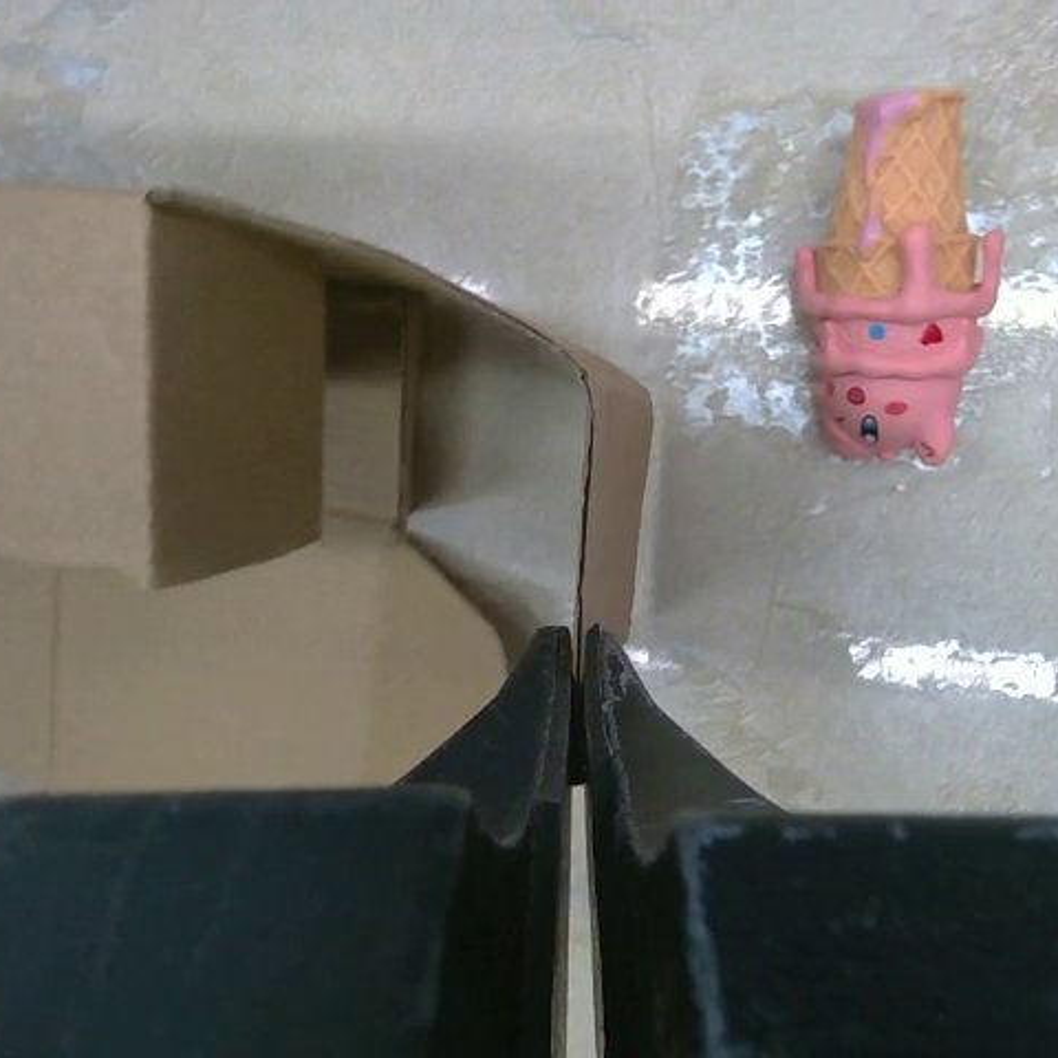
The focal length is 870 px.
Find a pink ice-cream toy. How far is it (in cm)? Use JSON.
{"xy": [889, 276], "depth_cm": 16.6}
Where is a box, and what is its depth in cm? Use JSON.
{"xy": [40, 353], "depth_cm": 12.8}
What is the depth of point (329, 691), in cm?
24.6
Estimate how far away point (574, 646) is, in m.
0.137
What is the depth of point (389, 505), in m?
0.231
